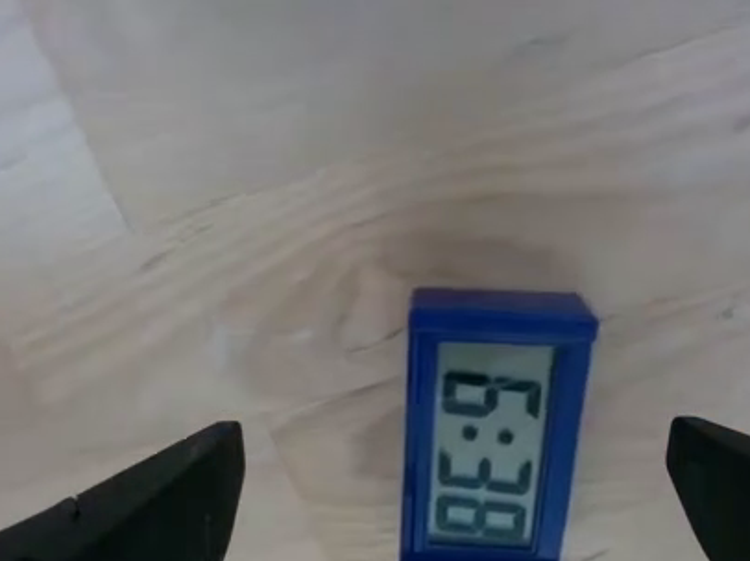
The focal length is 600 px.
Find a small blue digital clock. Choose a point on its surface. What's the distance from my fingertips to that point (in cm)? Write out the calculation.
Where the fingertips would meet: at (453, 439), depth ~ 11.0 cm
Small blue digital clock: at (495, 441), depth ~ 13.0 cm
Ahead = object depth - fingertip depth = 13.0 - 11.0 = 2.0 cm
Right of the fingertips ~ 1.1 cm
Down from the fingertips ~ 0.4 cm
Straight-line distance = sqrt(ahead**2 + right**2 + down**2) = sqrt(2.0**2 + 1.1**2 + 0.4**2) = 2.3 cm
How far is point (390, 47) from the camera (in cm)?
11.1
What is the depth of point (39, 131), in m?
0.121
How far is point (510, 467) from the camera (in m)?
0.132
